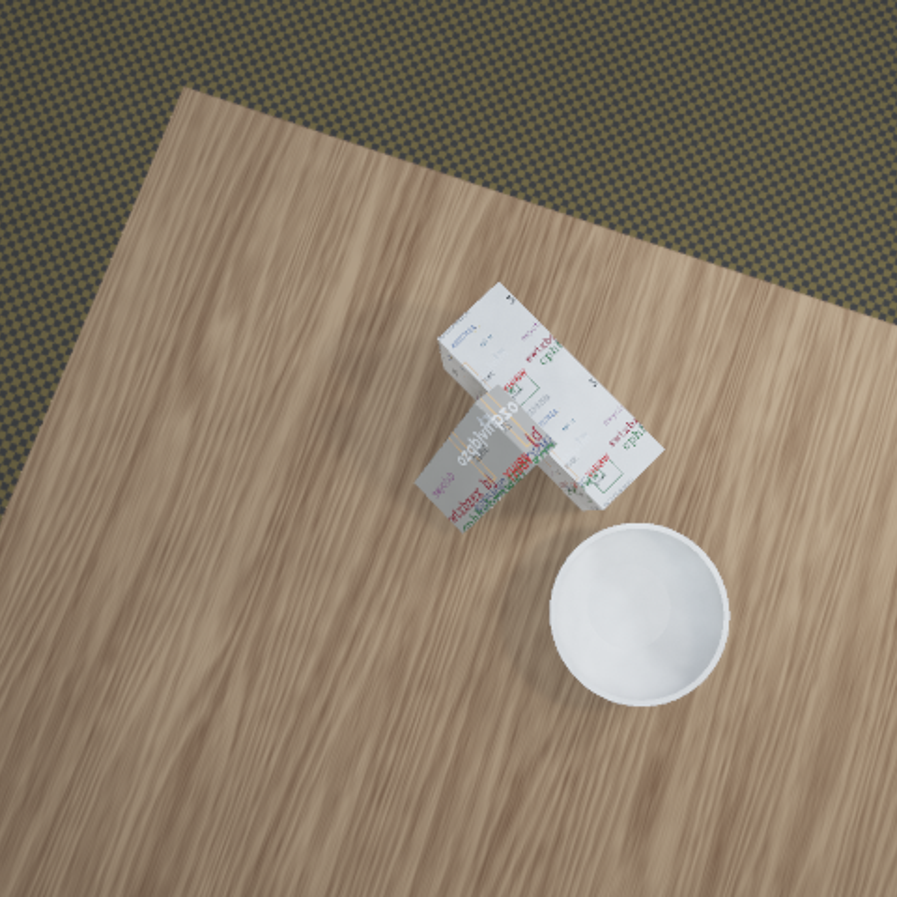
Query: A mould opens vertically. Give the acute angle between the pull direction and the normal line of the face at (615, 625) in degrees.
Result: Roughly 0 deg.
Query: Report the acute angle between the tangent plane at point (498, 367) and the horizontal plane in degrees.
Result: Roughly 0 deg.
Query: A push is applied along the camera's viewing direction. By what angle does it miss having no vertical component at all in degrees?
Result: Roughly 84 deg.
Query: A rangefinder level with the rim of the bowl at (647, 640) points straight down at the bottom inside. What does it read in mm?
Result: Roughly 30 mm.
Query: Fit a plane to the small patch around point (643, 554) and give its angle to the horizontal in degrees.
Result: Roughly 36 deg.
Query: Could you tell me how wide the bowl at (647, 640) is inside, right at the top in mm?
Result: Roughly 106 mm.
